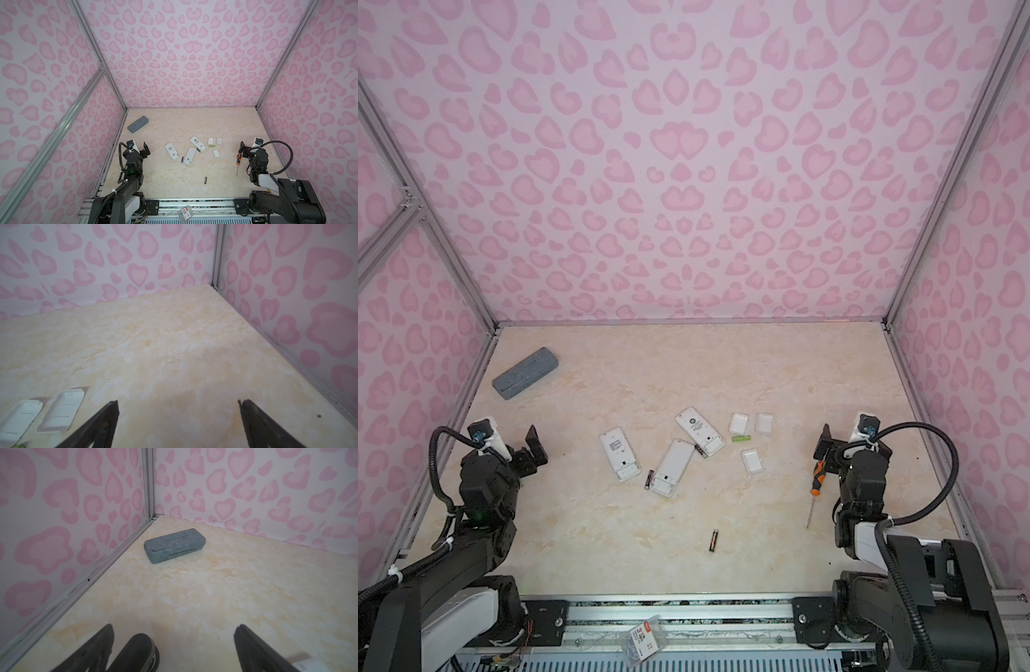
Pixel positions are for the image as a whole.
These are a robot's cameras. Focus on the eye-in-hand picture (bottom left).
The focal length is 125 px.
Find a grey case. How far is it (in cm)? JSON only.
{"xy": [174, 546], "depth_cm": 30.8}
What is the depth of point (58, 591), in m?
0.269
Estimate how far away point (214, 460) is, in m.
0.399
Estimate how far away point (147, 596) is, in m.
0.242
